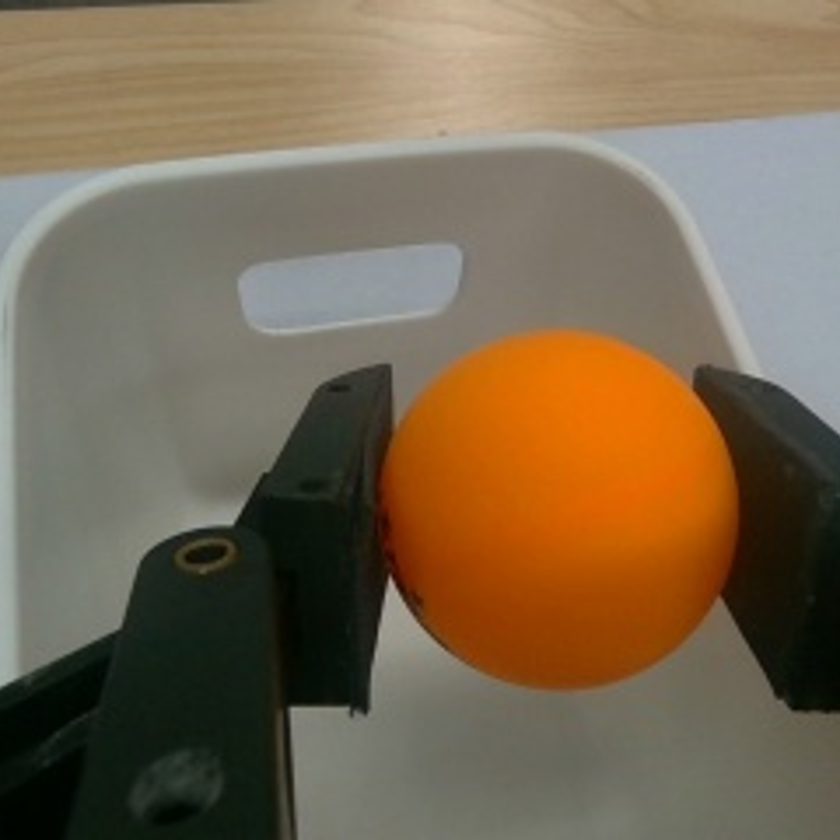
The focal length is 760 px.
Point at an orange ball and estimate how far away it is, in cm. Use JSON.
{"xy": [561, 491], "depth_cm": 7.8}
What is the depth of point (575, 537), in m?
0.078
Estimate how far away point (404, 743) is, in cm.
16.6
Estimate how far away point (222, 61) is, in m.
0.283
